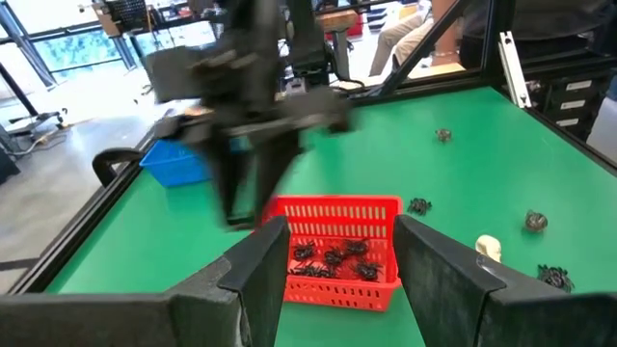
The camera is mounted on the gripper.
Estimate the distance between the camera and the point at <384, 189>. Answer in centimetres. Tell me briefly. Depth: 43.8 cm.
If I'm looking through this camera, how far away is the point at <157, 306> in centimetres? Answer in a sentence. I'd estimate 3.5 cm.
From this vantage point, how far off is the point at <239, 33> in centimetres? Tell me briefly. Around 21.4 cm.
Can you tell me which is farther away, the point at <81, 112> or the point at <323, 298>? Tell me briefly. Looks like the point at <81, 112>.
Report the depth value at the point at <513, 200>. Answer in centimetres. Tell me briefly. Depth: 37.4 cm.
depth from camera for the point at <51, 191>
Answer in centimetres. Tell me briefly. Approximately 226.9 cm.
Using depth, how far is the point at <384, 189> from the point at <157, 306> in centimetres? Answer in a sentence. It comes to 42.0 cm.
